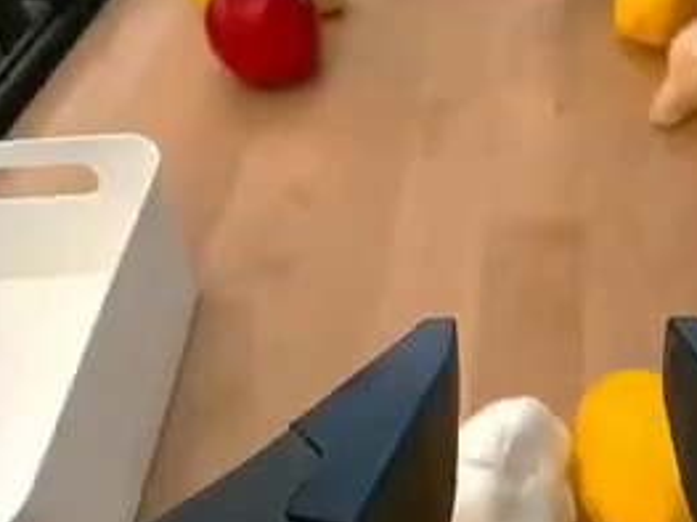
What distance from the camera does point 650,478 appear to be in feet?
0.908

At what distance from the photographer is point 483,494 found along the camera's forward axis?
0.277 m

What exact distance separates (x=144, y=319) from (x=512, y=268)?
16.4cm

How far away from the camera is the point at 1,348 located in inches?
16.66

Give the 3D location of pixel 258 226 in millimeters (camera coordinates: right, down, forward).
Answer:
(-44, -18, 455)

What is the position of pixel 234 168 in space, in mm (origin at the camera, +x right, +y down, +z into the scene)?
(-61, -52, 493)

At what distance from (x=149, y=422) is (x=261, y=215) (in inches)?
5.38

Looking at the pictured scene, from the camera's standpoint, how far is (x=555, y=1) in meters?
0.558

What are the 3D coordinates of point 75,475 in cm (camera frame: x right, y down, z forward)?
(-8.6, 6.9, 29.8)

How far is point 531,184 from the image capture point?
17.31 inches

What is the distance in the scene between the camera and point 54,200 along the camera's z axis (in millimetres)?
415

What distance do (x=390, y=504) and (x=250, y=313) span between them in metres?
0.349

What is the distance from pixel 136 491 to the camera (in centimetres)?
34.8

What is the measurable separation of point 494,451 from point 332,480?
222mm

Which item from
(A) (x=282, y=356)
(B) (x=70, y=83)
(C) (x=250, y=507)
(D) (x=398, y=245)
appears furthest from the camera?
(B) (x=70, y=83)

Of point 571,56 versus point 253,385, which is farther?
point 571,56

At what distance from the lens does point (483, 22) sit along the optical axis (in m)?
0.557

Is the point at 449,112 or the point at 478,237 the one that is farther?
the point at 449,112

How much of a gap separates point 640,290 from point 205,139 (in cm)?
27.0

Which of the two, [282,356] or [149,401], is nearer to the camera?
[149,401]

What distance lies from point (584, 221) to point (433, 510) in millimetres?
348

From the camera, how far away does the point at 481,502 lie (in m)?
0.277

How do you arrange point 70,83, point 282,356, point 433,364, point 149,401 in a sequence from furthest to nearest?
point 70,83 > point 282,356 > point 149,401 > point 433,364
